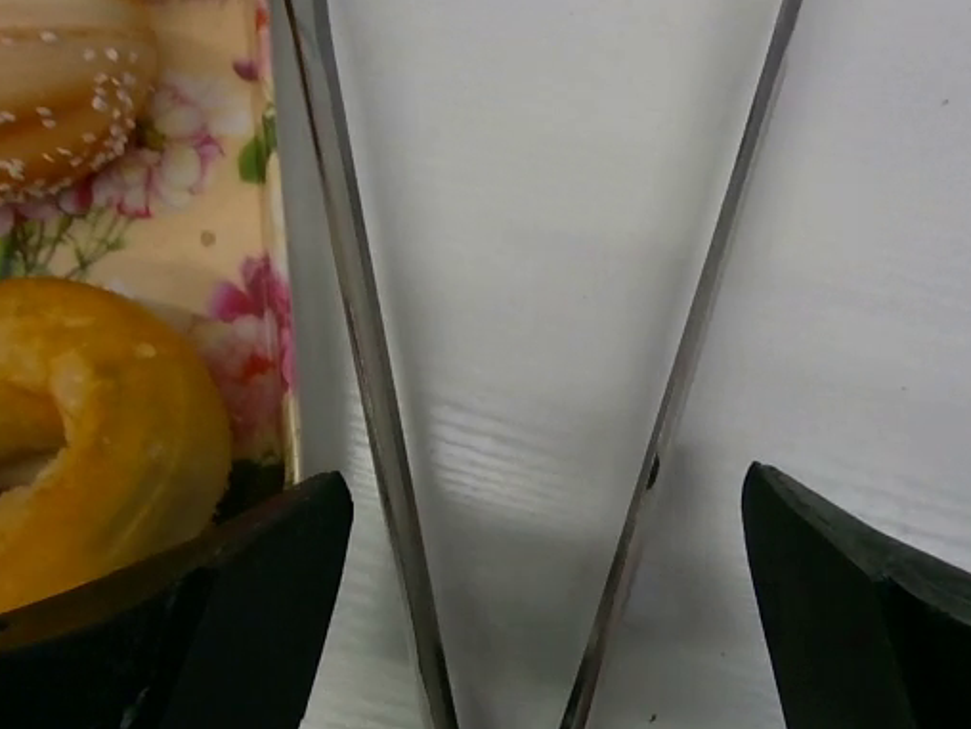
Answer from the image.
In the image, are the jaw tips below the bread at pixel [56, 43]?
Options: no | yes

yes

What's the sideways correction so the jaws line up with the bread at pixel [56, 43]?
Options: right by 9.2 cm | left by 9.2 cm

left by 9.2 cm

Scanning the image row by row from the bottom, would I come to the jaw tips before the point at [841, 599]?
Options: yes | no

no

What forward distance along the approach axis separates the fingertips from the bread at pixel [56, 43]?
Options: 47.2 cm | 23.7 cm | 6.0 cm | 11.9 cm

6.0 cm

